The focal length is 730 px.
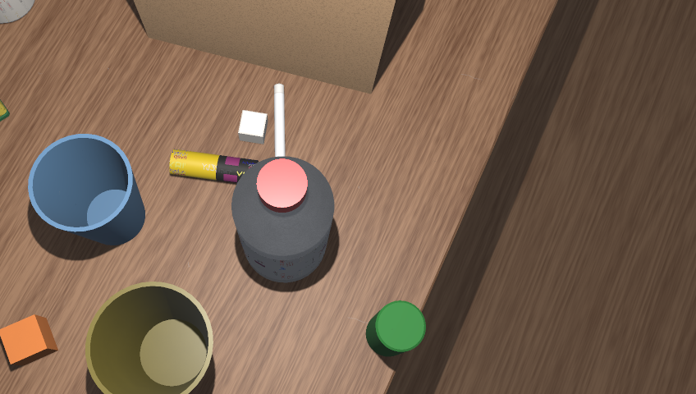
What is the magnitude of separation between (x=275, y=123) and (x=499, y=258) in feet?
2.514

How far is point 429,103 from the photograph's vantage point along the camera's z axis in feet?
2.111

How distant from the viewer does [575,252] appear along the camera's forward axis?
130.5 centimetres

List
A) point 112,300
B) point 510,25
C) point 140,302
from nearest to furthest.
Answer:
point 112,300
point 140,302
point 510,25

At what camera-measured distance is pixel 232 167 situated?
1.947ft

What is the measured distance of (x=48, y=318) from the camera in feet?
1.880

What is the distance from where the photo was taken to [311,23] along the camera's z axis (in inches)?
21.49

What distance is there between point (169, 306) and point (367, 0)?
0.260 meters

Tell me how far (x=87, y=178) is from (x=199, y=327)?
5.66 inches

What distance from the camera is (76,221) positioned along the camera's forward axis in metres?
0.565

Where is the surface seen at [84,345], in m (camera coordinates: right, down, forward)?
(-0.205, 0.116, 0.570)

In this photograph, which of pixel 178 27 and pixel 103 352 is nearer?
pixel 103 352

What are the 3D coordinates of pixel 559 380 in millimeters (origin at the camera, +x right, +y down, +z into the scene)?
(358, 311, 1245)

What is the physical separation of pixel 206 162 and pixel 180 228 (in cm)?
5.8

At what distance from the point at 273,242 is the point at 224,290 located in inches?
5.45

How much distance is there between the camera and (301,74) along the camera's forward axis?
2.088 ft

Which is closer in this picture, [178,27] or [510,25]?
[178,27]

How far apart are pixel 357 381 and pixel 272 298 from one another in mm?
94

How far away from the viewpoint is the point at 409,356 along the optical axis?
4.058 ft

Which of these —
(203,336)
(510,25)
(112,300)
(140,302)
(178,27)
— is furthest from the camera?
(510,25)

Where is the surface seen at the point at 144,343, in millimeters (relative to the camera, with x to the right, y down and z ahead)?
(-158, 114, 570)

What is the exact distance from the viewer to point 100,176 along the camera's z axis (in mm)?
572
